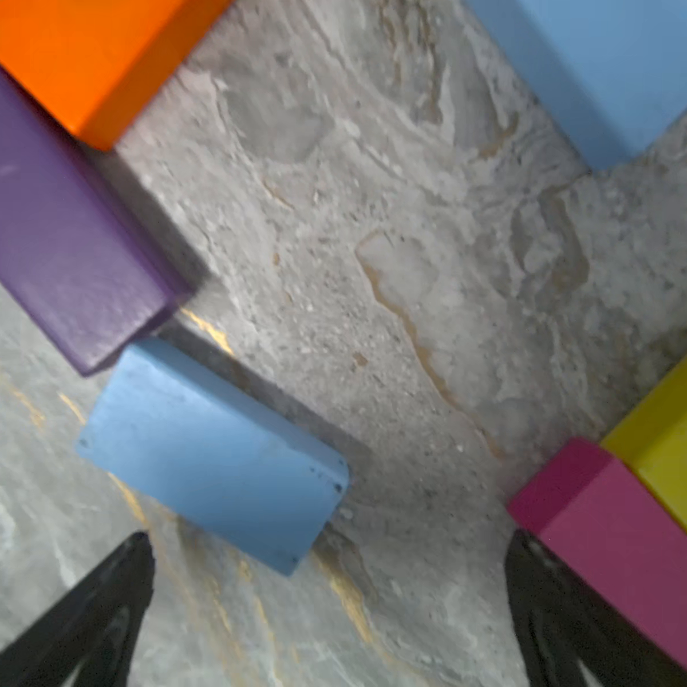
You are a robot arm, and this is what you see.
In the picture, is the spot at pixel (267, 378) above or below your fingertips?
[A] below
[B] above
[B] above
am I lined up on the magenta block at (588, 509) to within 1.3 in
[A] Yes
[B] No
[B] No
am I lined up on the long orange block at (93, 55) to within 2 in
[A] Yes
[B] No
[B] No
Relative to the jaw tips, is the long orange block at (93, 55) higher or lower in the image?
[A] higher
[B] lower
[A] higher
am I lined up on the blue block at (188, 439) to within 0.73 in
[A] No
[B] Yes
[A] No
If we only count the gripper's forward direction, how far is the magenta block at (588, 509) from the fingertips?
0.6 cm
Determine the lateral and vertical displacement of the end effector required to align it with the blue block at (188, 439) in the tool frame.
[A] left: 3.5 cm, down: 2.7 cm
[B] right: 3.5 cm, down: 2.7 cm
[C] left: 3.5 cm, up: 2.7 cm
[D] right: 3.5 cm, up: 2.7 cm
[C] left: 3.5 cm, up: 2.7 cm
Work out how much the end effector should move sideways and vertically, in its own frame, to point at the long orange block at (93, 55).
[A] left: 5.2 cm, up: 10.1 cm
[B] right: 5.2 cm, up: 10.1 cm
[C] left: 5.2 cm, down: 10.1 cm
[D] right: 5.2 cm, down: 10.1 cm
[A] left: 5.2 cm, up: 10.1 cm
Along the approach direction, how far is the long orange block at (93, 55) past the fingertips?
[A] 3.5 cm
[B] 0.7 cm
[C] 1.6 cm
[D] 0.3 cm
[A] 3.5 cm
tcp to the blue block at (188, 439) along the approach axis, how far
0.9 cm
